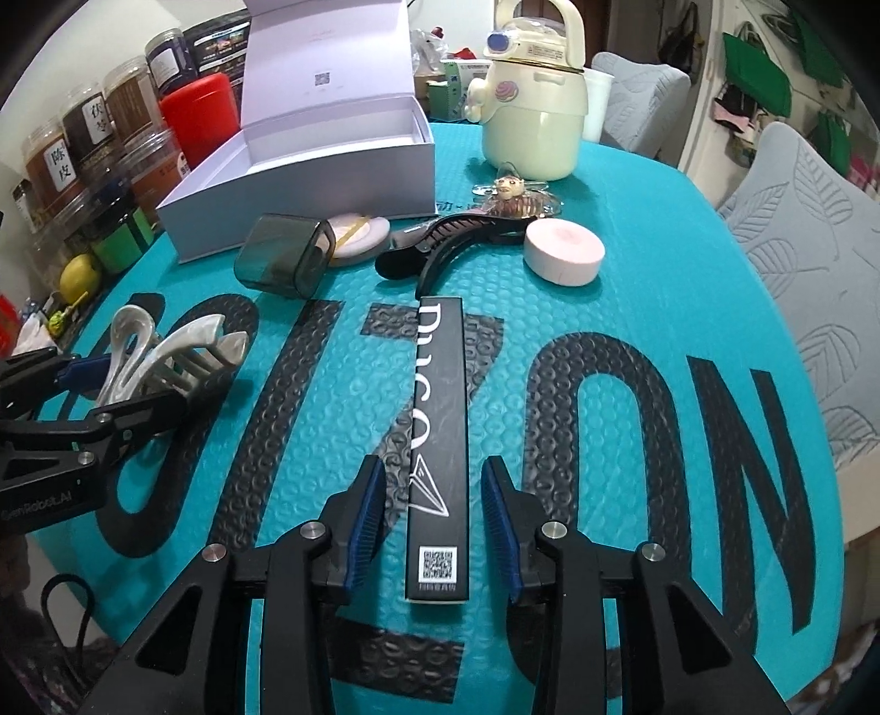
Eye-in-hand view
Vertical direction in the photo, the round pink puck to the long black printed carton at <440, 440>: down.
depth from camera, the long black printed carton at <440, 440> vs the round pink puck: closer
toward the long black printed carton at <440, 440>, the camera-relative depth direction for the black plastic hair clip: closer
